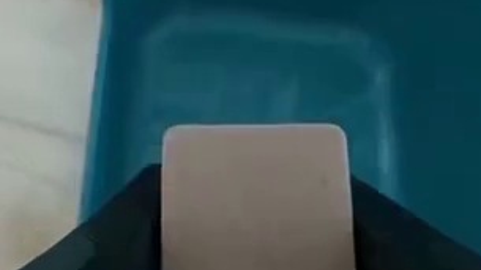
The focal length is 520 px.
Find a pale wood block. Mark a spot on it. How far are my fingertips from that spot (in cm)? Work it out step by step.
Where the fingertips would meet: pixel (234, 187), depth ~ 10.9 cm
Pale wood block: pixel (259, 248), depth ~ 8.2 cm
Forward = object depth - fingertip depth = 8.2 - 10.9 = -2.7 cm
Right of the fingertips ~ 0.1 cm
Down from the fingertips ~ 0.5 cm
Distance = sqrt(forward**2 + right**2 + down**2) = sqrt((-2.7)**2 + 0.1**2 + 0.5**2) = 2.7 cm
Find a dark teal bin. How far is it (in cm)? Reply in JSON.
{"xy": [388, 40], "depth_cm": 21.5}
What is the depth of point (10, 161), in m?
0.201
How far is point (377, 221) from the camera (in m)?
0.079
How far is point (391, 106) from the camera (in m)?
0.222
